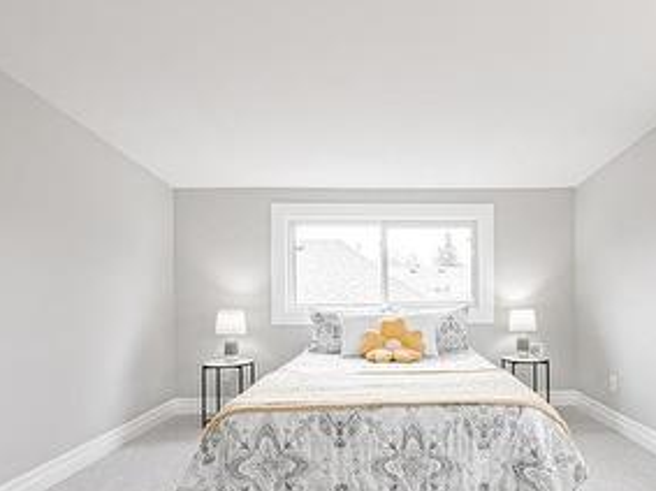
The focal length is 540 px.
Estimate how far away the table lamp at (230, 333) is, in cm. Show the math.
Opposite edges: (230, 308), (230, 358)
Actual size ≈ 39.4 cm
Apparent size = 358 − 308 = 50 px
Distance = focal length × actual size / apparent size = 540 × 39.4 / 50 = 425.5 cm
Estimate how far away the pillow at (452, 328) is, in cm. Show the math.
Opposite edges: (452, 310), (452, 353)
Actual size ≈ 33.3 cm
Apparent size = 353 − 310 = 43 px
Distance = focal length × actual size / apparent size = 540 × 33.3 / 43 = 418.2 cm
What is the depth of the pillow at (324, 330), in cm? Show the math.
Opposite edges: (325, 310), (325, 354)
Actual size ≈ 33.8 cm
Apparent size = 354 − 310 = 44 px
Distance = focal length × actual size / apparent size = 540 × 33.8 / 44 = 414.8 cm
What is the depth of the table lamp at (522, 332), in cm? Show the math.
Opposite edges: (522, 308), (523, 357)
Actual size ≈ 40.3 cm
Apparent size = √((523 − 522)² + (357 − 308)²) = 49 px
Distance = focal length × actual size / apparent size = 540 × 40.3 / 49 = 444.1 cm
